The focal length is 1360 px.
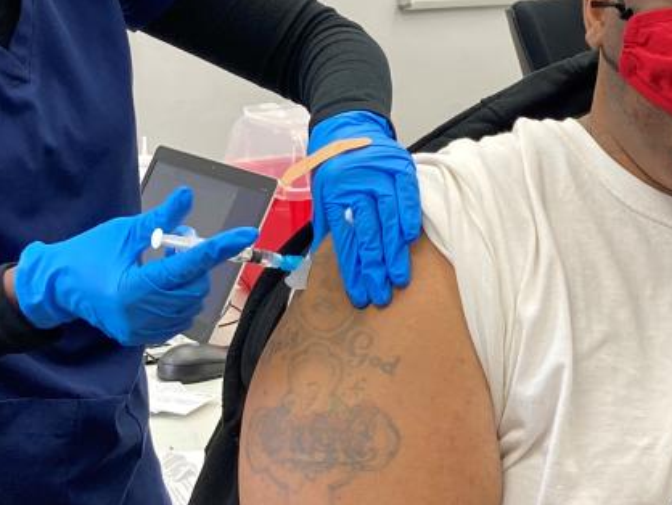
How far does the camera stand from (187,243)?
107 centimetres

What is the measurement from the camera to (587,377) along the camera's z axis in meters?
1.06

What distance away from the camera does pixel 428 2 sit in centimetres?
370

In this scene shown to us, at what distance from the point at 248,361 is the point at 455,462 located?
0.63 ft

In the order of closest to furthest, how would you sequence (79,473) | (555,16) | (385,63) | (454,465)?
(454,465), (79,473), (385,63), (555,16)

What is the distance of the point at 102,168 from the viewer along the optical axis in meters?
1.26

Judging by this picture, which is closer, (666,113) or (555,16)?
(666,113)

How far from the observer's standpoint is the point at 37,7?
1.23 metres

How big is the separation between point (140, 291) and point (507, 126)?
1.28 ft

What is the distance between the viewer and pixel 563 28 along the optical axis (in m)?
3.25

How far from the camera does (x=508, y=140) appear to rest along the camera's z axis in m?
1.18

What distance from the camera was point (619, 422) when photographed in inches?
41.5

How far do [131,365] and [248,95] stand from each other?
2347mm

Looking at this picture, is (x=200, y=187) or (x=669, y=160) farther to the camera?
(x=200, y=187)

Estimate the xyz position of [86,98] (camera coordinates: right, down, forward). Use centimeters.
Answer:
(-22, -14, 124)

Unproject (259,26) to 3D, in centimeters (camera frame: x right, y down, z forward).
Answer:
(-8, -24, 143)

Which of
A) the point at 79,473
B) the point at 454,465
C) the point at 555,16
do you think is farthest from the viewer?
the point at 555,16

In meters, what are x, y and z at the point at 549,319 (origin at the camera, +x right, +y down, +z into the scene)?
(0.17, 0.05, 1.07)

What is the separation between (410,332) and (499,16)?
2.94m

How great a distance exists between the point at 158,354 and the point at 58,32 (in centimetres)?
78

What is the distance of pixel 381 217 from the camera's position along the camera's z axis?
1.05 m

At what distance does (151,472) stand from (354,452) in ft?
1.28
